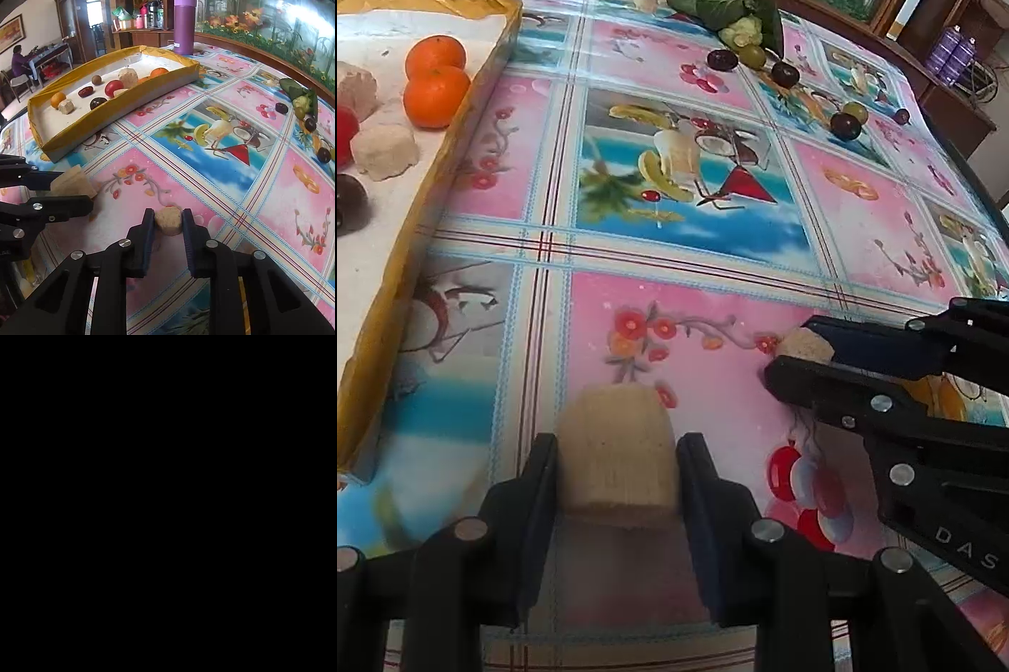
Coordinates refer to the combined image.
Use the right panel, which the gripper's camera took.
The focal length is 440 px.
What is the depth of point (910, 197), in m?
0.291
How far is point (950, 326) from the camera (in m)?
0.132
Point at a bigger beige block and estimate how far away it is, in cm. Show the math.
Location: (618, 459)
Opposite edges: (560, 457), (675, 452)
Size in pixels = √((675 − 560)² + (457 − 452)²) = 115 px
True size ≈ 2.8 cm
Depth = focal length × true size / size in pixels = 440 × 2.8 / 115 = 10.7 cm
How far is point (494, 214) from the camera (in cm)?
17.2
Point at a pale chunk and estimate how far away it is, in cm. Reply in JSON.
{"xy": [804, 346], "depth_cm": 15.8}
